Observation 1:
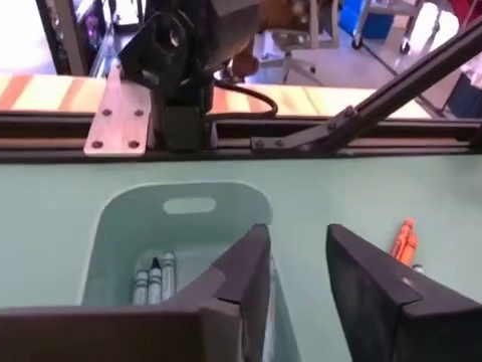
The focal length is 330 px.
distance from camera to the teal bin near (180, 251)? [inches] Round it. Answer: Somewhere near 10 in.
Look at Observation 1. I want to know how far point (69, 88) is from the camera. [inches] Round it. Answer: The camera is 16 in from point (69, 88).
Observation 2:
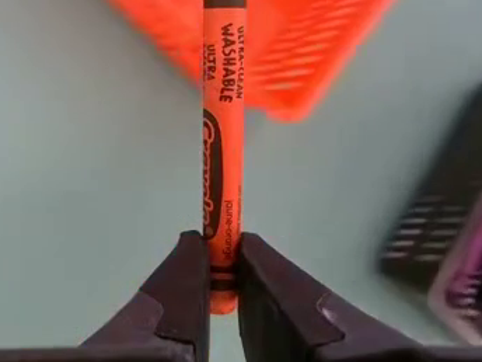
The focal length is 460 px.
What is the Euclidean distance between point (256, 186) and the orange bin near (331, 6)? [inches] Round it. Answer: It's about 4 in.
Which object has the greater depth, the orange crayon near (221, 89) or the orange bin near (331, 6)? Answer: The orange bin is further away.
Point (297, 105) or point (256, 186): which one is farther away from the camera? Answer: The more distant is point (256, 186).
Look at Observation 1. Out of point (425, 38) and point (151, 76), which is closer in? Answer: Going with point (151, 76).
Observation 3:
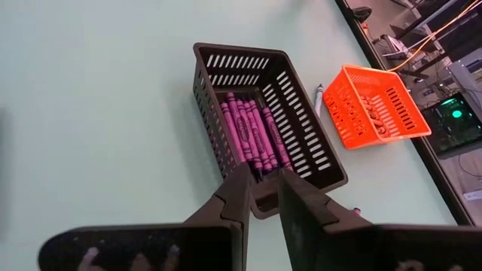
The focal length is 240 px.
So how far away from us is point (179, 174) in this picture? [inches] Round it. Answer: About 8 in from the camera.
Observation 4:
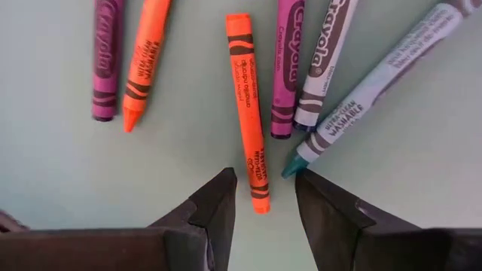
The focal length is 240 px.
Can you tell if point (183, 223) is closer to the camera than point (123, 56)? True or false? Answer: True
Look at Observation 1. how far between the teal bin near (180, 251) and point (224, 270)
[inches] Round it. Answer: ~7 in
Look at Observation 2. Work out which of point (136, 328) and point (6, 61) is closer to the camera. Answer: Point (136, 328) is closest.
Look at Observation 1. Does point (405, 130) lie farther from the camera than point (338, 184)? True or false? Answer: True
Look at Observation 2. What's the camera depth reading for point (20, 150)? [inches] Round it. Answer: About 7 in from the camera.
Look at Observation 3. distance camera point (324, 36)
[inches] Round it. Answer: 18 in, roughly.
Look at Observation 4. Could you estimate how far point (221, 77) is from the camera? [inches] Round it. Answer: 4 in.
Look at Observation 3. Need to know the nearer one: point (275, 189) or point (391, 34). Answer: It's point (275, 189).
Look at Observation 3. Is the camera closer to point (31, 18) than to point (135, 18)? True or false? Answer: True
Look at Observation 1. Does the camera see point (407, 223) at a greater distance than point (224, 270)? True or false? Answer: True
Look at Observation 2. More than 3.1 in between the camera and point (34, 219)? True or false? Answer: True
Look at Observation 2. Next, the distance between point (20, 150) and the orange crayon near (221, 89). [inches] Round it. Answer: Looks like 5 in.
